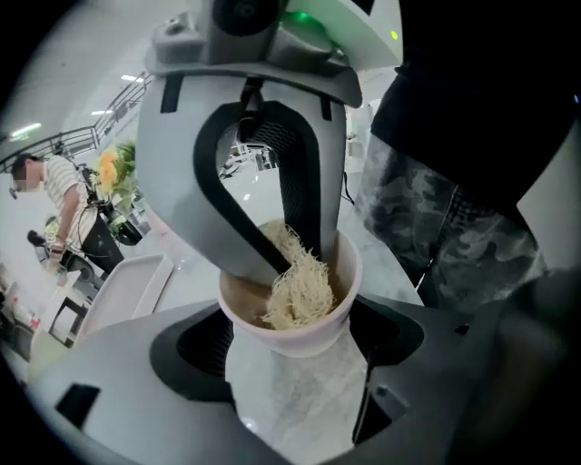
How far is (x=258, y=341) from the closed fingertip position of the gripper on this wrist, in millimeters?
69

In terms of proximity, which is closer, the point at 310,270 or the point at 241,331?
the point at 310,270

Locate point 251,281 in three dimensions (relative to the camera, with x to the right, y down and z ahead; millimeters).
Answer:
(-24, 30, 78)

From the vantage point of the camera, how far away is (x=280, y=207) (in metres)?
0.323

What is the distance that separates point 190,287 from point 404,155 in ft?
1.096

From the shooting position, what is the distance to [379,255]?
0.172 meters

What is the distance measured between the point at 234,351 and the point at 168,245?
0.316 m

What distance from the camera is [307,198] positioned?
8.3cm

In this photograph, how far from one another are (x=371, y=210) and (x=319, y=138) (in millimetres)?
164

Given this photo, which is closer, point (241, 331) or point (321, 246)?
point (321, 246)

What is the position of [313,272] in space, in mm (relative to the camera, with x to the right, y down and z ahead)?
(13, 25, 80)

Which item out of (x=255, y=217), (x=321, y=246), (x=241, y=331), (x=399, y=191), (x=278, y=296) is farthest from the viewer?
(x=255, y=217)

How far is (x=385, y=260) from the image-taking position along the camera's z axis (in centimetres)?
16.4

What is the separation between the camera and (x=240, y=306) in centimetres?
7.1

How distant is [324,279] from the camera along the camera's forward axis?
0.079m

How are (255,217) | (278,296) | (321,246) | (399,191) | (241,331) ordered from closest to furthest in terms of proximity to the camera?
(278,296) < (321,246) < (241,331) < (399,191) < (255,217)

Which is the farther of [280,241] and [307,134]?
[280,241]

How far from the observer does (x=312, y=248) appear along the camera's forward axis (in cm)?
9.0

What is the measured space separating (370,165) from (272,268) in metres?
0.205

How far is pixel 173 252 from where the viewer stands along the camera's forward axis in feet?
0.821

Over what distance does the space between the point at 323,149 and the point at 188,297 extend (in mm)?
236

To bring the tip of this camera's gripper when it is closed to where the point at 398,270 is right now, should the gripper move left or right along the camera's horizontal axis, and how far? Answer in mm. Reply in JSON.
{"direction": "right", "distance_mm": 129}

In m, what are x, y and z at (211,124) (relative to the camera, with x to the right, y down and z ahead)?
(-0.033, -0.045, 0.044)

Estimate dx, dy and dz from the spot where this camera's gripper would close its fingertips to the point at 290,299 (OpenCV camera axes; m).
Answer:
(-0.008, -0.022, -0.051)

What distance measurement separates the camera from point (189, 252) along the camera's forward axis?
0.798 ft

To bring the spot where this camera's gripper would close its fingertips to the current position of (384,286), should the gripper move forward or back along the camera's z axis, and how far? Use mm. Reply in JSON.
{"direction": "forward", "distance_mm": 27}

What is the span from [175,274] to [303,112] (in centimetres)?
29.0
